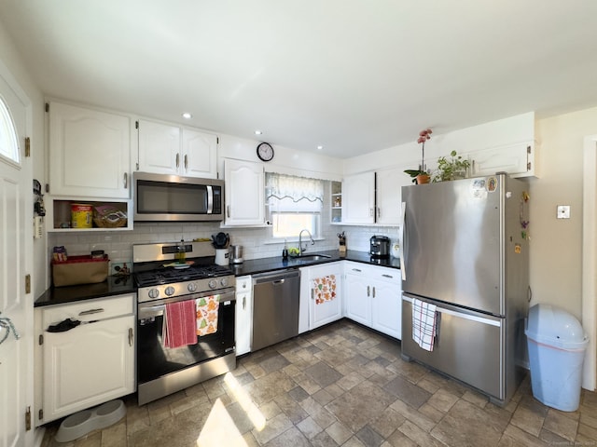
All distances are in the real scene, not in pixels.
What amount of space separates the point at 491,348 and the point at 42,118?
3857 mm

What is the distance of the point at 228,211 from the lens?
2.72 m

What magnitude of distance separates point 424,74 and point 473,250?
138 centimetres

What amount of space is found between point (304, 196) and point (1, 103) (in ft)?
9.41

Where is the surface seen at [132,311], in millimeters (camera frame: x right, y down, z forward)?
(-1270, 676, 1893)

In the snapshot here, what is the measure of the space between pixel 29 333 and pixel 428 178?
130 inches

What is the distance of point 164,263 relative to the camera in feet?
8.32

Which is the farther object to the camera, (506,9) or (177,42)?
(177,42)

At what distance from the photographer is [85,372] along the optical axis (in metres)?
1.74

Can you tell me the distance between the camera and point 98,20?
1175 millimetres

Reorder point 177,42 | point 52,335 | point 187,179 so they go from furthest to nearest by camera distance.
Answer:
point 187,179, point 52,335, point 177,42

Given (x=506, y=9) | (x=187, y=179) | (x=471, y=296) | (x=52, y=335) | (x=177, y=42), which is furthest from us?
(x=187, y=179)

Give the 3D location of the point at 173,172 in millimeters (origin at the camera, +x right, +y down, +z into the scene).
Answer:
(-1220, -498, 2418)

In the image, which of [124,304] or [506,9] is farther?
[124,304]

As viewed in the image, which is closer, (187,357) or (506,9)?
(506,9)

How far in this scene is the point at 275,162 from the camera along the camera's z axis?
3145mm

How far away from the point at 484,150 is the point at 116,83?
316cm

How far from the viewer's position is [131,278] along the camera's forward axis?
2.20m

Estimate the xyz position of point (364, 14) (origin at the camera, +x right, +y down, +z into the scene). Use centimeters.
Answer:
(30, -96, 113)

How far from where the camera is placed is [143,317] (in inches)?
74.4

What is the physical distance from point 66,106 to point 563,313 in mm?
4321

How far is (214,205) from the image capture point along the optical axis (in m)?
2.55

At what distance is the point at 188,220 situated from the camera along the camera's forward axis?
7.90 feet
